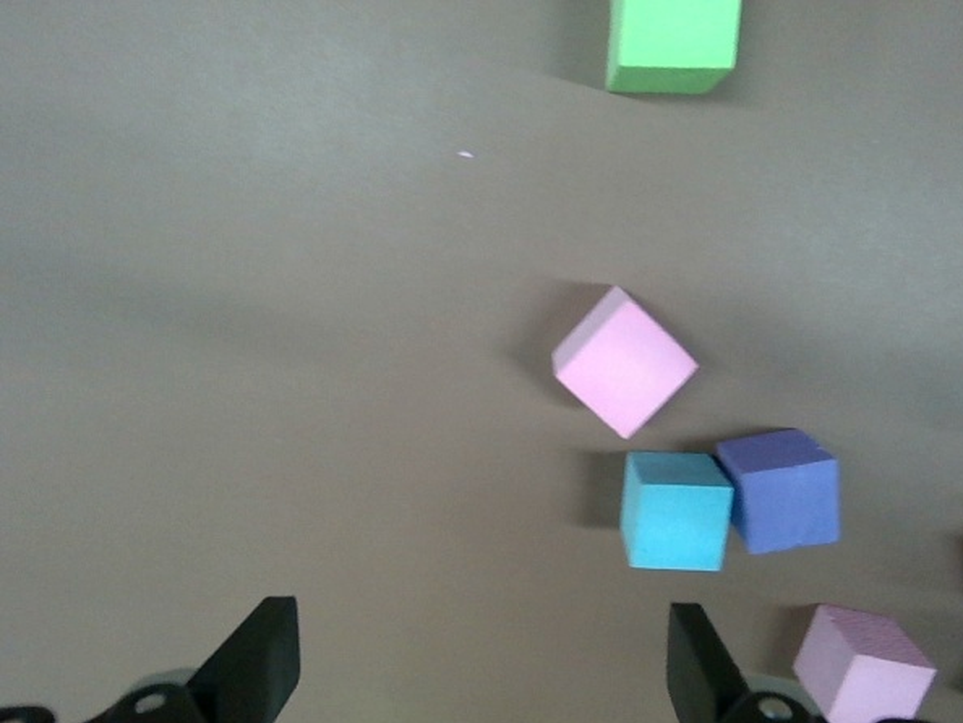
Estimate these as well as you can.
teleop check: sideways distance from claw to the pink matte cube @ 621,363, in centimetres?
right by 6.8 centimetres

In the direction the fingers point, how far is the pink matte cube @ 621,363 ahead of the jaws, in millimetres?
~220 millimetres

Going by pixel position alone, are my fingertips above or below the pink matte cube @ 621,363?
below

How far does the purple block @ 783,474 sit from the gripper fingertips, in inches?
~11.5 inches

